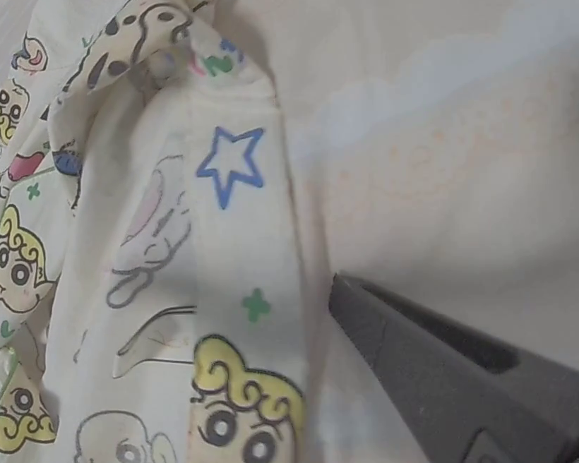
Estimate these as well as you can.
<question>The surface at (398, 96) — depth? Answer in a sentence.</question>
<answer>Its depth is about 0.090 m.</answer>
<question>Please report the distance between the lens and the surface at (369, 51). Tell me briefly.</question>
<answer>Estimated at 0.094 m.</answer>
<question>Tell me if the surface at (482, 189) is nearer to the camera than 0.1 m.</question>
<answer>yes</answer>
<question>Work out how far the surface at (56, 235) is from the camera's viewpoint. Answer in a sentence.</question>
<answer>I'd say 0.138 m.</answer>
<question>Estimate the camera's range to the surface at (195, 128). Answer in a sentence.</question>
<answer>Its depth is about 0.116 m.</answer>
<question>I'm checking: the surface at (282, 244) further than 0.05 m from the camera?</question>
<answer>yes</answer>
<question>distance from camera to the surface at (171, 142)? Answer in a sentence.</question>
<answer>It's 0.120 m away.</answer>
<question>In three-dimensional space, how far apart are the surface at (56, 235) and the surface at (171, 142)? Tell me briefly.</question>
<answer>Best guess: 0.071 m.</answer>
